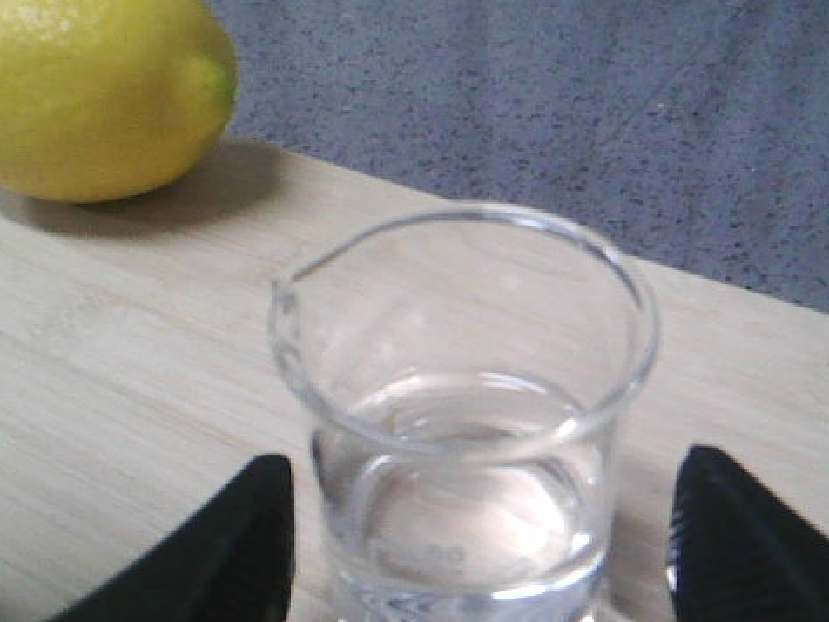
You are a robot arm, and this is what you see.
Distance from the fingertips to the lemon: 14.5 cm.
